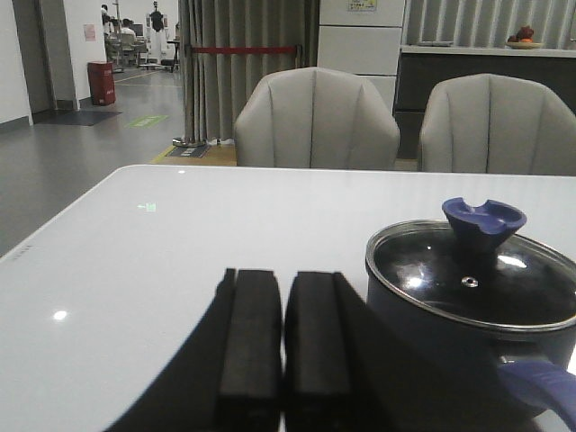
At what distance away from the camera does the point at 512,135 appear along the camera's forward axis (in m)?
1.326

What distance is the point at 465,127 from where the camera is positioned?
1.331 meters

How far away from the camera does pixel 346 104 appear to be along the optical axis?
4.436 ft

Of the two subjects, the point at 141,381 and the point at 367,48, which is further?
the point at 367,48

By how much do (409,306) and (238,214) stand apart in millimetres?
404

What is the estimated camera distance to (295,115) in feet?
4.493

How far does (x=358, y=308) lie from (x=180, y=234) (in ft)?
1.773

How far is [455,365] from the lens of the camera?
0.305m

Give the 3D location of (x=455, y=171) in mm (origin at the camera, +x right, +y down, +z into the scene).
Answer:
(506, -75, 1342)

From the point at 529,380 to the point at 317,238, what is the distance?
14.84 inches

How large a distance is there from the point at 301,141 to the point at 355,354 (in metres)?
1.322

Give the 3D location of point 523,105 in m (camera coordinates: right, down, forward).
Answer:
(0.693, -0.267, 1.315)

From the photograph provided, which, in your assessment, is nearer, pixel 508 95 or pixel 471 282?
pixel 471 282

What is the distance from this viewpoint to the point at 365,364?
0.074 metres

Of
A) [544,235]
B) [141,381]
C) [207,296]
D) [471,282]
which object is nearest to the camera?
[471,282]

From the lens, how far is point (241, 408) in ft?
0.233

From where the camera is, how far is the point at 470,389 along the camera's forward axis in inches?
2.74

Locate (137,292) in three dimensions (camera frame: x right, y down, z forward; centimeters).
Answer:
(-16.2, 10.3, 47.5)

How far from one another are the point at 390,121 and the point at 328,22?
6.768 ft

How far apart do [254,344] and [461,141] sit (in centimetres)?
136.6

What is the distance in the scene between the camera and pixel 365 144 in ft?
4.324

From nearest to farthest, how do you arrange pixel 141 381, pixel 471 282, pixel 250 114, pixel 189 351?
1. pixel 189 351
2. pixel 471 282
3. pixel 141 381
4. pixel 250 114

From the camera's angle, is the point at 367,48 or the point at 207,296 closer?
the point at 207,296
